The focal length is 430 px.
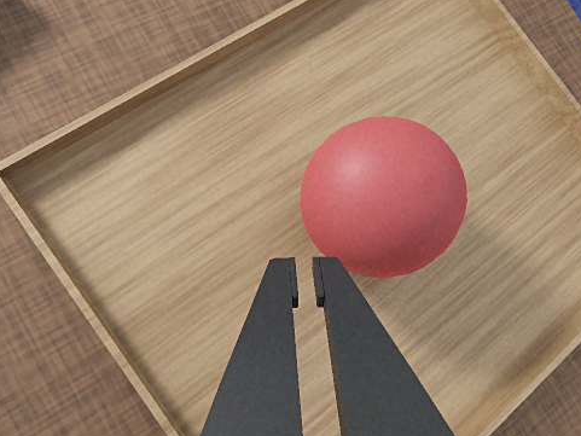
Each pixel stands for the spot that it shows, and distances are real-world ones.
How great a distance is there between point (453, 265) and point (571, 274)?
2.73 inches

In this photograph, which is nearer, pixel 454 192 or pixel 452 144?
pixel 454 192

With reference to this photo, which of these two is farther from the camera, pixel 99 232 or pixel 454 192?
pixel 99 232

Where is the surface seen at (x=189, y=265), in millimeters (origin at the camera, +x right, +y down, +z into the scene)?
(-46, 21, 191)

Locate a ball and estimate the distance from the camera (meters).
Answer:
(383, 196), 0.150 meters

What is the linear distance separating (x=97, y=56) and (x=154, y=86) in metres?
0.038

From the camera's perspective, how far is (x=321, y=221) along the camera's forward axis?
0.164 meters

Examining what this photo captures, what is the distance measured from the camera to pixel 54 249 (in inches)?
6.99

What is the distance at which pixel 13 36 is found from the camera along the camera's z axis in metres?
0.197

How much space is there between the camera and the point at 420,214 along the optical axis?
5.95 inches

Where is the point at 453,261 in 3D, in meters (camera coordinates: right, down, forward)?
(0.082, 0.022, 0.223)

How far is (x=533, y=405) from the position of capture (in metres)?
0.220

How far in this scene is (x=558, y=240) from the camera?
0.240 meters

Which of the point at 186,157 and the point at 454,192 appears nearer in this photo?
the point at 454,192

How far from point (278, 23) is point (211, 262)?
0.126m

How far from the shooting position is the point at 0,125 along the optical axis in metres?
0.187

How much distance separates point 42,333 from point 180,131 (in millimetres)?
108

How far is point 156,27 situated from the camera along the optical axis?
8.43 inches

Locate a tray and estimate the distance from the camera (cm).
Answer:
(224, 195), 20.2 cm
